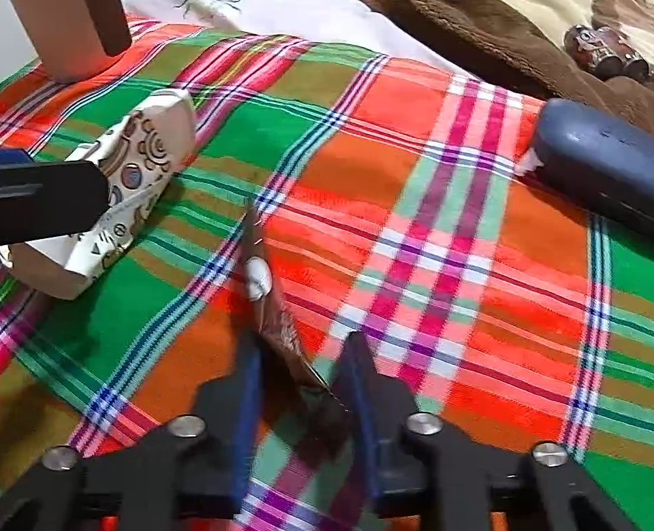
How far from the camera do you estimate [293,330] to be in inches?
5.19

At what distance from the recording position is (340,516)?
0.101 meters

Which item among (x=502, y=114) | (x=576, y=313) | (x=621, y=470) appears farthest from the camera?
(x=502, y=114)

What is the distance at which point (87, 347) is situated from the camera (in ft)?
0.422

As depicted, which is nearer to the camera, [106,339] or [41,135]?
[106,339]

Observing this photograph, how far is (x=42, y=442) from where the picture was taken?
10.8 cm

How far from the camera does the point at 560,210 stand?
166 millimetres

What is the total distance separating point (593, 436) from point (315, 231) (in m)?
0.126

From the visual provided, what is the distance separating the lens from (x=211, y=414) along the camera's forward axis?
8.7cm

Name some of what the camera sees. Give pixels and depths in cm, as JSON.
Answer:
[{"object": "plaid cloth", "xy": [443, 171], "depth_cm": 17.9}]

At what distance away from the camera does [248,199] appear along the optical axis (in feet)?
0.556

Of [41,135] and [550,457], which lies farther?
[41,135]

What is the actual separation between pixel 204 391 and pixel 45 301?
0.303 ft

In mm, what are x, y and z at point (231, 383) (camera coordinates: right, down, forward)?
(-23, 29, 98)

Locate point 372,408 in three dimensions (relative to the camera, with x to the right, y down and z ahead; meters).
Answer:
(0.010, 0.032, 0.091)

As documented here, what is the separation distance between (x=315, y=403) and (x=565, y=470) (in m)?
0.073

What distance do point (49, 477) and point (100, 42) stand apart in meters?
0.292

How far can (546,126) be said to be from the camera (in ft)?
0.560
